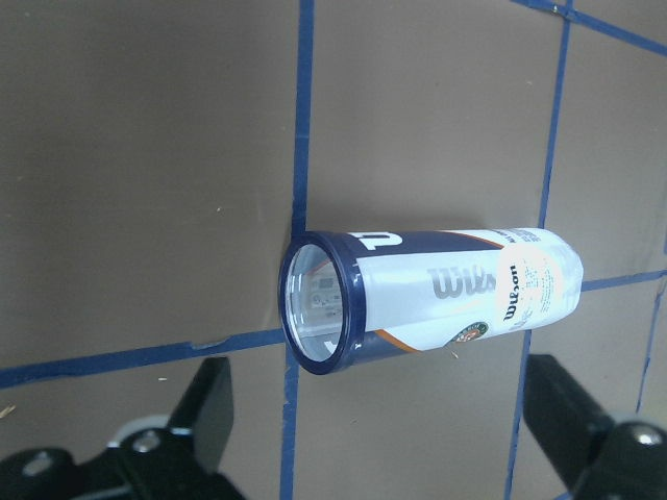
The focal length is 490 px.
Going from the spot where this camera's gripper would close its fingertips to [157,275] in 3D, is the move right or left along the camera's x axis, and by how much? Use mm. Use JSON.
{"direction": "left", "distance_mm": 108}

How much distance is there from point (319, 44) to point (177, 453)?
24.8 cm

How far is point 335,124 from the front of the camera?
299 mm

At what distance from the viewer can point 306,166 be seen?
11.56 inches

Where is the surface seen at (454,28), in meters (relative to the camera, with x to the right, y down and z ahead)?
(0.078, -0.153, 0.338)

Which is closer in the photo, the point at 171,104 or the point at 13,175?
the point at 13,175

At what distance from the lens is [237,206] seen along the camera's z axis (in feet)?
0.899

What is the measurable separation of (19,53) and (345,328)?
18.9 cm

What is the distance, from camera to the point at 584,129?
43.9 centimetres

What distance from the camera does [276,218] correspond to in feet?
0.946

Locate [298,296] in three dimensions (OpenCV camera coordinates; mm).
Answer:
(-26, 28, 287)

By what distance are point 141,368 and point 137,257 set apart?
60 mm

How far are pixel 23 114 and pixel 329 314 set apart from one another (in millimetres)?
178

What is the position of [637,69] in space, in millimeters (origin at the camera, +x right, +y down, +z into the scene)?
(286, -173, 469)

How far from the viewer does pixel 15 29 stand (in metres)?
0.207

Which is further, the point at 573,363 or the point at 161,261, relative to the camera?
the point at 573,363

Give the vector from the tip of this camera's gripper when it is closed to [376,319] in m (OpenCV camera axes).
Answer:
(0.006, -0.003, 0.084)

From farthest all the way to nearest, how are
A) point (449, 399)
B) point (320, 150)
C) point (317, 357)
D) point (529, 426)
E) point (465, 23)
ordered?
1. point (449, 399)
2. point (465, 23)
3. point (320, 150)
4. point (317, 357)
5. point (529, 426)

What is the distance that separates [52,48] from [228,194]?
10.4 cm

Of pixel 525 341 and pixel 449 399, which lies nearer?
pixel 449 399

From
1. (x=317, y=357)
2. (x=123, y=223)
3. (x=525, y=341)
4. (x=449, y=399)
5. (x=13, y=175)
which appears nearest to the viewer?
(x=13, y=175)

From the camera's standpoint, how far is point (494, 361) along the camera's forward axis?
424 millimetres

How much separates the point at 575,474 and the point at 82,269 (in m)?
0.223

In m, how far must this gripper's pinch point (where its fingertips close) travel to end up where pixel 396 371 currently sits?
0.212

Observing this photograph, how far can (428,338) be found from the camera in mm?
270

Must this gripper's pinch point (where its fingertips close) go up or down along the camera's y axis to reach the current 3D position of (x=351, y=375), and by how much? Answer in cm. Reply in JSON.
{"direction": "down", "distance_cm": 5.0}

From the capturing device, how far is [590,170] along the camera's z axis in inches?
17.92
